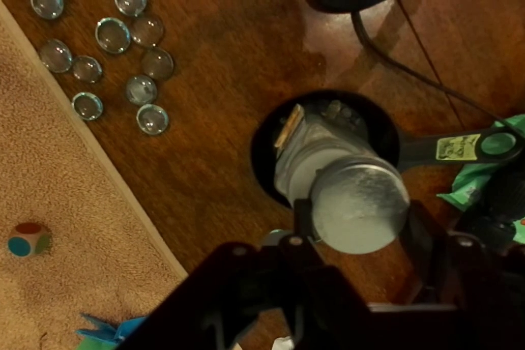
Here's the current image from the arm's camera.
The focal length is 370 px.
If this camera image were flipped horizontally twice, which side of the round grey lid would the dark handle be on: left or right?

right

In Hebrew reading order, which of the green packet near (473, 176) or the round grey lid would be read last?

the round grey lid

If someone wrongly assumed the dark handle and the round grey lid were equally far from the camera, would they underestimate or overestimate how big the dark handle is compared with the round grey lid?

underestimate

